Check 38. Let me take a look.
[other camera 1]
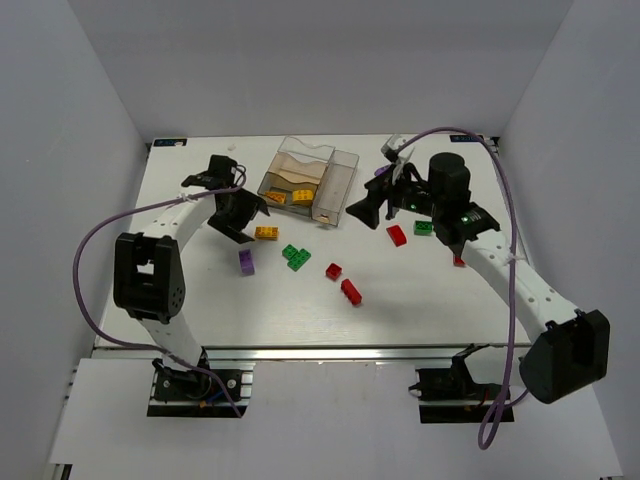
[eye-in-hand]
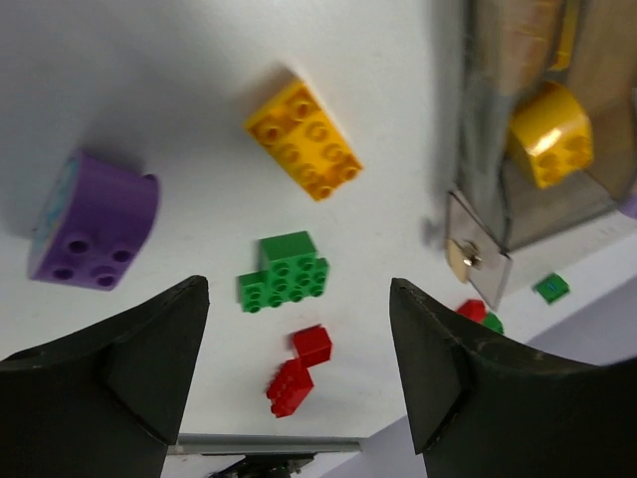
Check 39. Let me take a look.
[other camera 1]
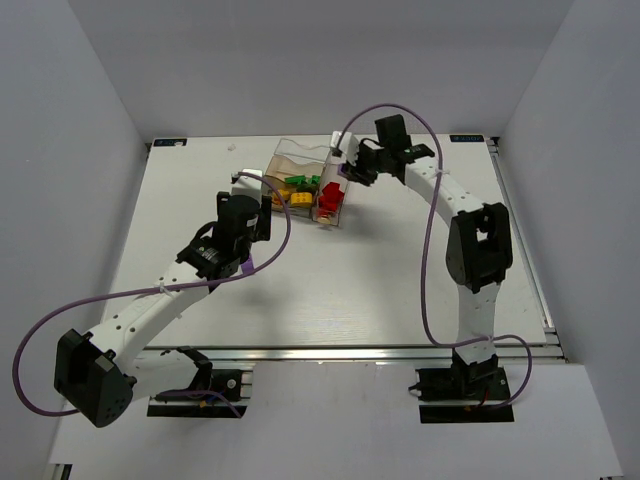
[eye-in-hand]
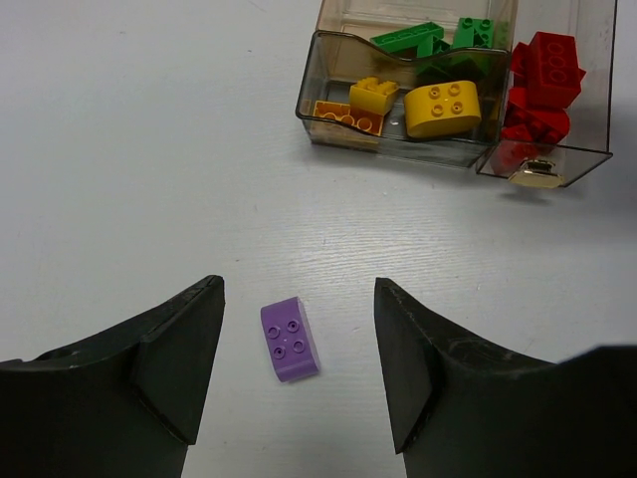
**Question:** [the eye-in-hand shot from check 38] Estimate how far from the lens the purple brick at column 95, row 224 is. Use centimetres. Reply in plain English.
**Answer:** About 14.5 cm.

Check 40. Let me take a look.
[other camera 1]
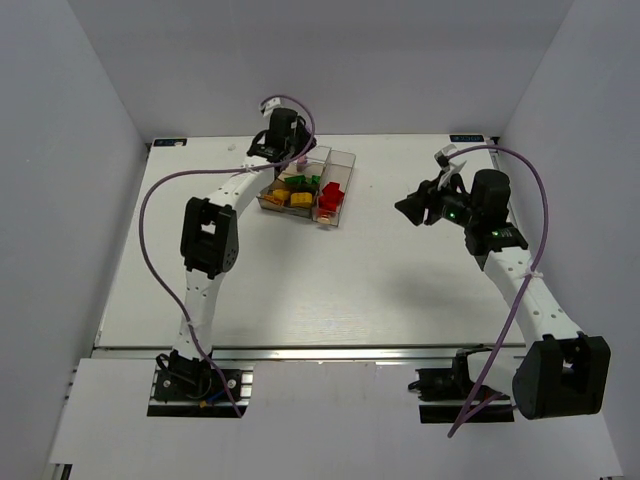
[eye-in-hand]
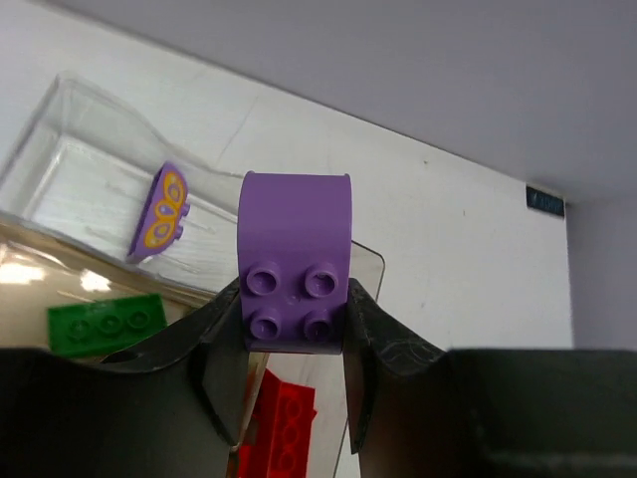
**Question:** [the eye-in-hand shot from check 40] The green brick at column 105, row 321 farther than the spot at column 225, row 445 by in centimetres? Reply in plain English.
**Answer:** Something like 13.4 cm.

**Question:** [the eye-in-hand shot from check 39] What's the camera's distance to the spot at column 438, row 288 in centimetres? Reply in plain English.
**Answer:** Around 33.5 cm.

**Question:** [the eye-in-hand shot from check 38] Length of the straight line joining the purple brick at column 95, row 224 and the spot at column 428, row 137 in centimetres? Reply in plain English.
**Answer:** I'd say 18.4 cm.

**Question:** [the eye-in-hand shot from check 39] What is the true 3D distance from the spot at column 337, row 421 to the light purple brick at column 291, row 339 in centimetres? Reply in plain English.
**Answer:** Approximately 8.4 cm.

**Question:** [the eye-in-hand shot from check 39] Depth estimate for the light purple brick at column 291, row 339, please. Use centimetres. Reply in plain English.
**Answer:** Close to 30.1 cm.

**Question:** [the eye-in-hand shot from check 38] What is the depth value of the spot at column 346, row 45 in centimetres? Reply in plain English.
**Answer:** Around 17.3 cm.

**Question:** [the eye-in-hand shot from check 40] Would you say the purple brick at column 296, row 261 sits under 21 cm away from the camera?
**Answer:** Yep.

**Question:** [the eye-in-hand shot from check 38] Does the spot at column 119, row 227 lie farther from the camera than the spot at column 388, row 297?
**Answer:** Nope.

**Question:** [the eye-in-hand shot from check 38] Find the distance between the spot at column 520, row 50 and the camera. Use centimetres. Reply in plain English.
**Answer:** I'd estimate 15.2 cm.

